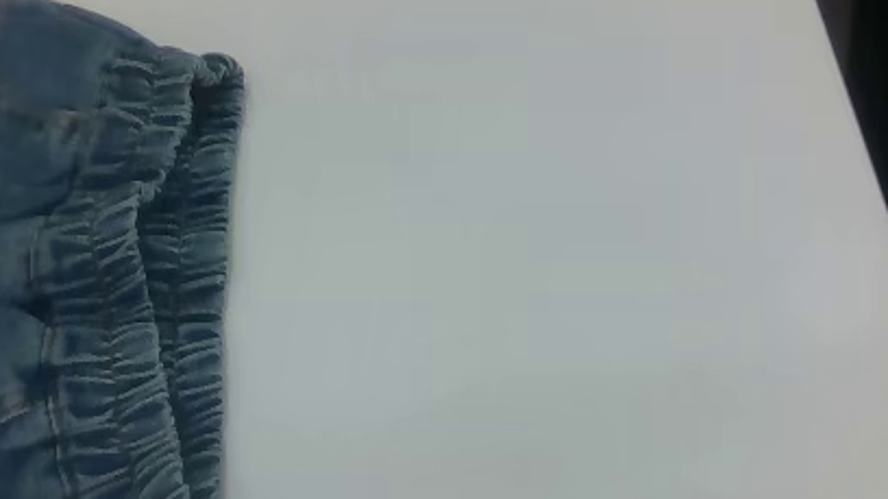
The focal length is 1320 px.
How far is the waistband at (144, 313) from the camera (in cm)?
50.2
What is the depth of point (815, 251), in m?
0.495
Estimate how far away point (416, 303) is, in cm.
50.2
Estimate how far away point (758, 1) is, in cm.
56.4
